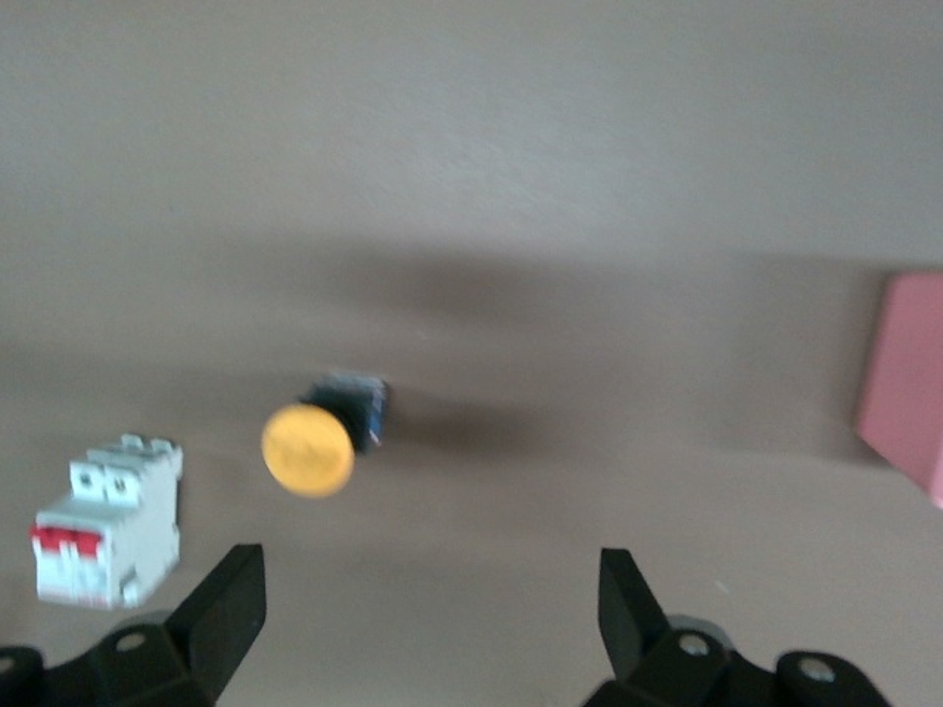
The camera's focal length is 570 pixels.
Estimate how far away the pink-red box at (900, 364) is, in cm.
29.7
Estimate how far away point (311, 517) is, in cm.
33.7
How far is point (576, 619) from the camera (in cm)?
35.1
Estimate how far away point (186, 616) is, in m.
0.114
